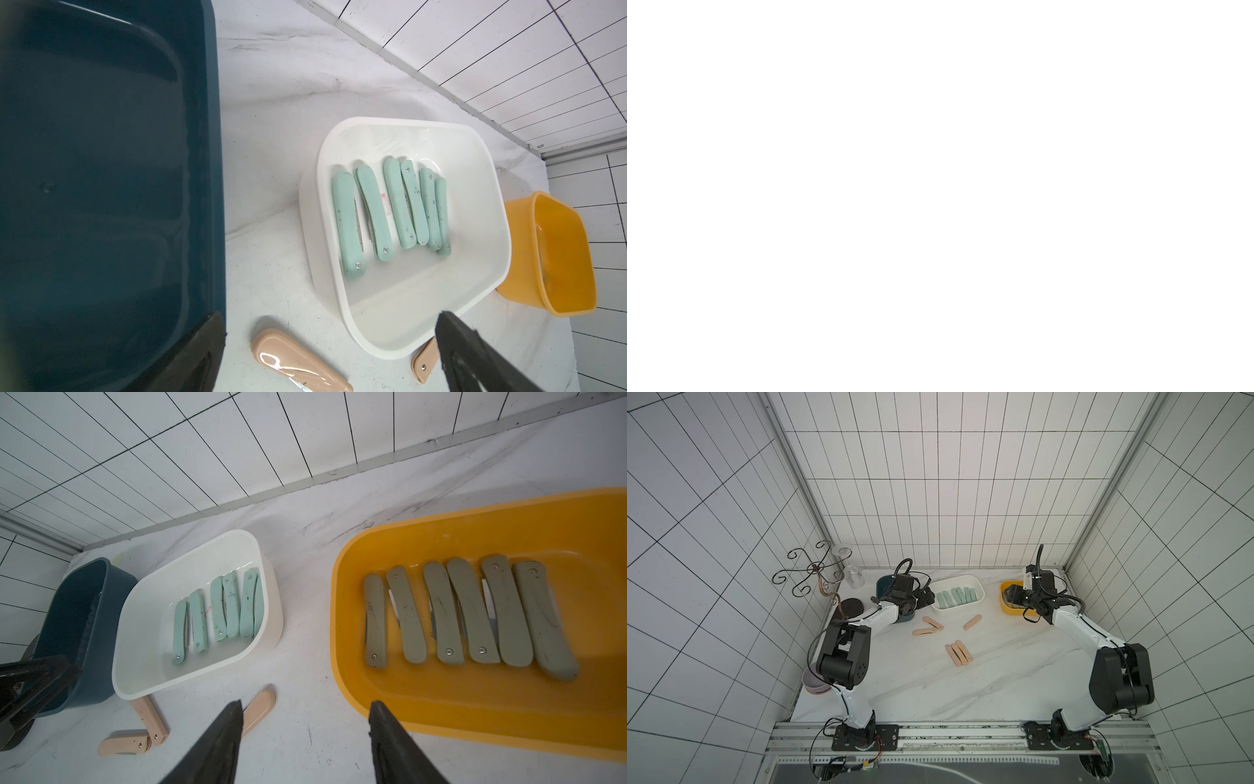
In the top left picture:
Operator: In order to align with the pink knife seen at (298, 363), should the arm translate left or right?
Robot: To grasp the pink knife seen at (298, 363), the jaws have to slide left.
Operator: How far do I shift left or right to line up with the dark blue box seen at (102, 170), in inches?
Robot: The side offset from the fingertips to the dark blue box seen at (102, 170) works out to 5.3 inches left.
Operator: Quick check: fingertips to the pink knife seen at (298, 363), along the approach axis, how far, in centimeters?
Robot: In the pointing direction, the distance still to close between the jaws and the pink knife seen at (298, 363) is 3.2 centimeters.
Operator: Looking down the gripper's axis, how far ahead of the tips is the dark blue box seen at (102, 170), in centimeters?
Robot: Along the gripper's pointing direction, the dark blue box seen at (102, 170) lies ahead of the fingertips by 6.4 centimeters.
